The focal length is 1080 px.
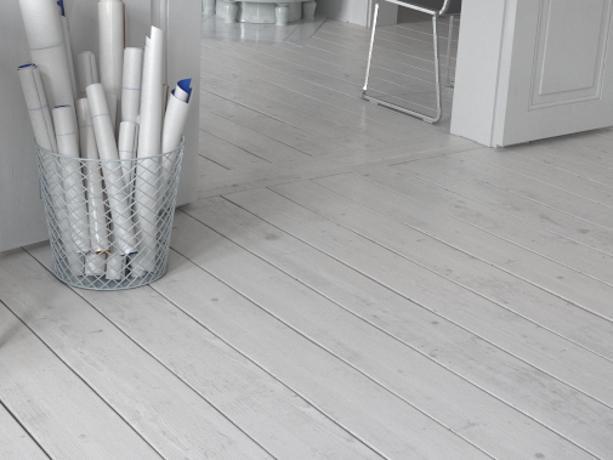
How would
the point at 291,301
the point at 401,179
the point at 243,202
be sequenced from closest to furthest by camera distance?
1. the point at 291,301
2. the point at 243,202
3. the point at 401,179

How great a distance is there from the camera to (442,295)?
9.01ft

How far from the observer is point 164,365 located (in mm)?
2331

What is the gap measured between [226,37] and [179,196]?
285 cm

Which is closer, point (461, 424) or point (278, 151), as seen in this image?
point (461, 424)

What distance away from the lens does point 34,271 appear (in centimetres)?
276

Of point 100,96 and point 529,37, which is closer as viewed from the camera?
point 100,96

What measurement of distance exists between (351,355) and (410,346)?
0.15m

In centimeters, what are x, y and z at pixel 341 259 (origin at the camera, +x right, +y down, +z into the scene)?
(10, 8, 294)

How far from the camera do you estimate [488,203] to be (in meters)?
3.45

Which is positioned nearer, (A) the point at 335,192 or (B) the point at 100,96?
(B) the point at 100,96

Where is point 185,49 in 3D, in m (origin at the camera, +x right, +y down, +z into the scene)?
(-0.35, -0.52, 3.05)

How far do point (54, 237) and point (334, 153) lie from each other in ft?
4.18

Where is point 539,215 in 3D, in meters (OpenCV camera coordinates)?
(0.73, -0.05, 3.37)

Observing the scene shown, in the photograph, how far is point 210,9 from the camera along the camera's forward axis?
6515mm

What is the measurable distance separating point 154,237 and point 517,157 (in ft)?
5.59

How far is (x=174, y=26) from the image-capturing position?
299cm

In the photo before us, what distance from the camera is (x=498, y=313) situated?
2.67m

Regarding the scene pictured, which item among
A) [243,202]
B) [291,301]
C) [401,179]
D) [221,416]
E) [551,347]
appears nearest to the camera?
[221,416]

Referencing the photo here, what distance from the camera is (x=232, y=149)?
3861 millimetres

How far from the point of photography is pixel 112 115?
8.92 ft

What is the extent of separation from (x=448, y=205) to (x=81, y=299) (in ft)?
4.23

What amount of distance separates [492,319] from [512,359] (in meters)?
0.21
